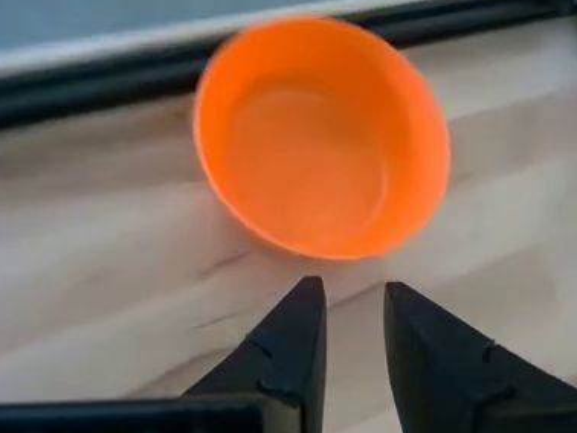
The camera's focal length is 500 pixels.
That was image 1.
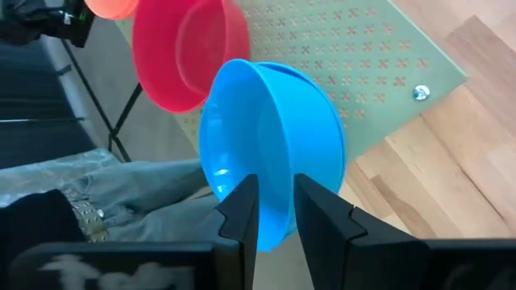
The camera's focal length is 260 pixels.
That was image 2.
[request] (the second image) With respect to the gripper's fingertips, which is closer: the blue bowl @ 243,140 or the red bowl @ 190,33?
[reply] The blue bowl.
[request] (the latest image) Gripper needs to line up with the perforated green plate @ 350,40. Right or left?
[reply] Right.
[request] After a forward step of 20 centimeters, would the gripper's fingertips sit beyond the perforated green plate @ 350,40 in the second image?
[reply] Yes.
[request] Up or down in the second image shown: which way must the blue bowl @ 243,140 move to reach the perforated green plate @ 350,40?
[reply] Up.
